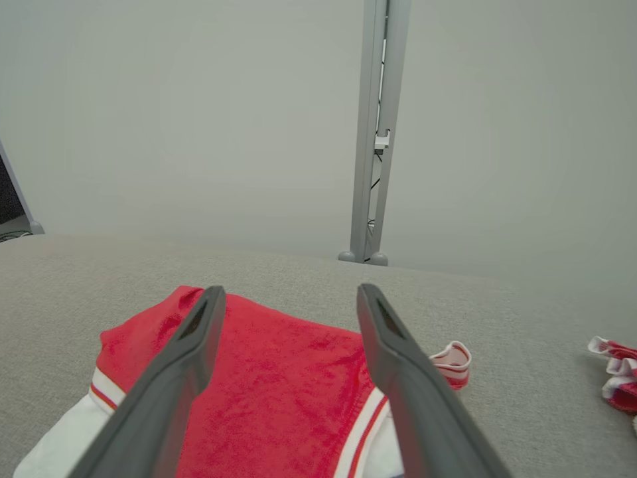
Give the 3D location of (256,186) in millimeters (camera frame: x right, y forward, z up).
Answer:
(-142, 746, 118)

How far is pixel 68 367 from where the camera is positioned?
0.853ft

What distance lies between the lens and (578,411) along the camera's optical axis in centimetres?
24.7

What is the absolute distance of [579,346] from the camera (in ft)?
1.04

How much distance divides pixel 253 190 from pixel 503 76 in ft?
1.66

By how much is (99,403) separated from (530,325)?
390mm

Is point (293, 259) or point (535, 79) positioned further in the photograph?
point (535, 79)

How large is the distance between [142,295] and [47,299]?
4.48 inches

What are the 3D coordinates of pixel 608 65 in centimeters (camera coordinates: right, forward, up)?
(43.9, 53.9, 26.3)

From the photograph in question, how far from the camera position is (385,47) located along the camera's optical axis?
0.60 m

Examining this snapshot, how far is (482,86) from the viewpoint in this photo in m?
0.59

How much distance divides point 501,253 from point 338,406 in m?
0.61

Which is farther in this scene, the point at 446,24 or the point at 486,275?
the point at 486,275

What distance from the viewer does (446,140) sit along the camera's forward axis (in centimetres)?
63.6

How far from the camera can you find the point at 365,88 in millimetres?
625

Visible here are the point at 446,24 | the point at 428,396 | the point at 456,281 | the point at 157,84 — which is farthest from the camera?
the point at 157,84

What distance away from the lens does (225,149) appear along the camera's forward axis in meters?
0.72
